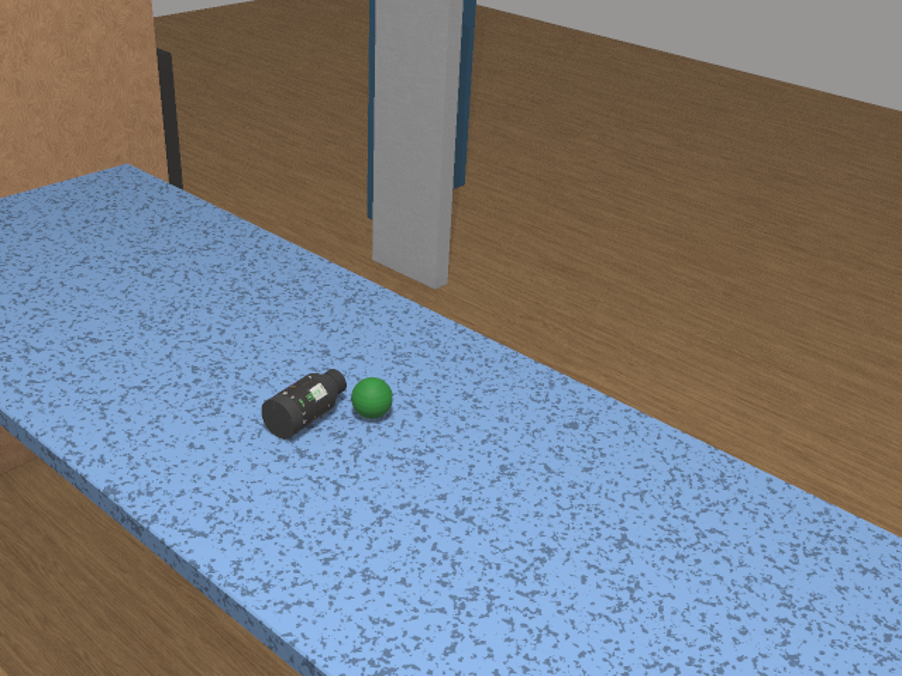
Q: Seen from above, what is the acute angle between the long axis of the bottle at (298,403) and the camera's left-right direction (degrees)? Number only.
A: 56
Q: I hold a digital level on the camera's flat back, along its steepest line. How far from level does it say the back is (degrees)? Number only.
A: 59
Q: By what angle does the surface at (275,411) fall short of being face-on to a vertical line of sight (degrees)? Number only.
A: 89
